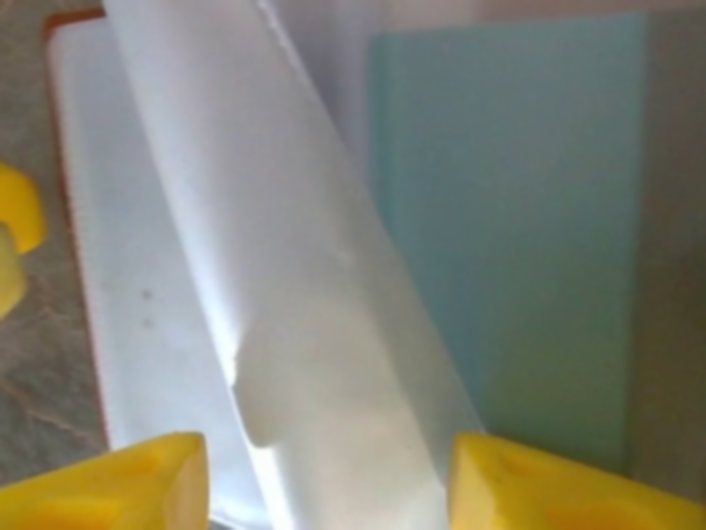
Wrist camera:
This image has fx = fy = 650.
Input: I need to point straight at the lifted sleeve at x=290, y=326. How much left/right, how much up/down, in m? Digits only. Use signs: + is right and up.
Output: (-0.006, 0.017)
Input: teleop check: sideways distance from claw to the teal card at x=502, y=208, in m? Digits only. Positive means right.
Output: 0.023
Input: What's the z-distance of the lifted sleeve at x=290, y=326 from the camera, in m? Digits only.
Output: 0.095
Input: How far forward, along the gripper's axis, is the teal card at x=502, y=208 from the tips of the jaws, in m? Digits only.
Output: 0.009
